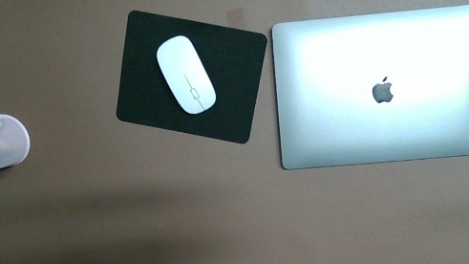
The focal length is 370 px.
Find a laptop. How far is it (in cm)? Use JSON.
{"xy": [387, 86], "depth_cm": 53.2}
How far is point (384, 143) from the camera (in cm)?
54.7
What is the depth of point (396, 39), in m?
0.521
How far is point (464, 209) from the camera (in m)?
0.565
